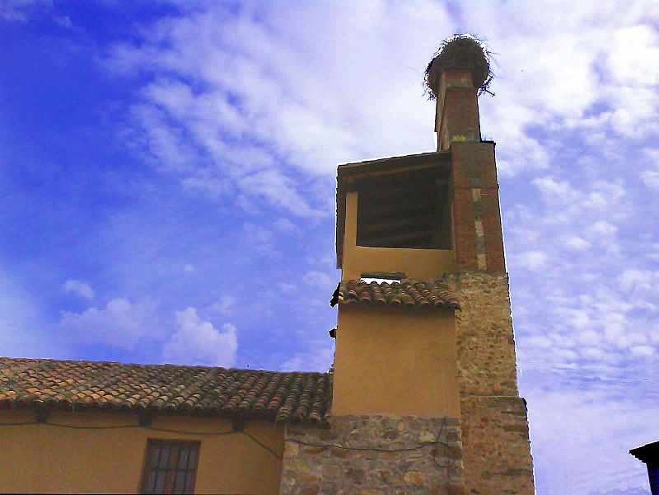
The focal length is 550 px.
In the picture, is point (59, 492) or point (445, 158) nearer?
point (59, 492)

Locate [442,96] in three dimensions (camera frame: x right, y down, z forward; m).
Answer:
(3.25, -4.32, 15.67)

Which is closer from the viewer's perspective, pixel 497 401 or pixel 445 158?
pixel 497 401

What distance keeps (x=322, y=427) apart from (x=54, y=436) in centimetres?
487

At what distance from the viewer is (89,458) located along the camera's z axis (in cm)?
962

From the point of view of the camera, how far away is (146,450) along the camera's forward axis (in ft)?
31.9

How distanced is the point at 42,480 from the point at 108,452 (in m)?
1.14

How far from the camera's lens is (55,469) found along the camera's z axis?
375 inches

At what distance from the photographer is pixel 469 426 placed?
10258mm

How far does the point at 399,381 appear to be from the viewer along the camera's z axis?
942 cm

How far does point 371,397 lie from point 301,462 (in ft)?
5.17

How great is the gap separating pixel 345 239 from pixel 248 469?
17.5ft

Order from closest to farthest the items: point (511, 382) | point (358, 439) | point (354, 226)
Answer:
point (358, 439)
point (511, 382)
point (354, 226)

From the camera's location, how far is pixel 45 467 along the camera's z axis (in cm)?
953

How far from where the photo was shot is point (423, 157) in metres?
13.6

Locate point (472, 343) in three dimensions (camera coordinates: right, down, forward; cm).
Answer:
(291, 195, 1109)

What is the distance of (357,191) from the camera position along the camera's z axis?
1344 cm

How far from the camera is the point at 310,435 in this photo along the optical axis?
9047 mm

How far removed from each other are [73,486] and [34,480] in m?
0.72

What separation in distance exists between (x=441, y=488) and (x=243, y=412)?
140 inches

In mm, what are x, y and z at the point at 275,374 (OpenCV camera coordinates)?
(-1213, 2843, 12266)

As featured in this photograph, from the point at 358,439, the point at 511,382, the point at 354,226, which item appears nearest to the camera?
the point at 358,439

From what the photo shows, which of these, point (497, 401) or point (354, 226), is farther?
point (354, 226)
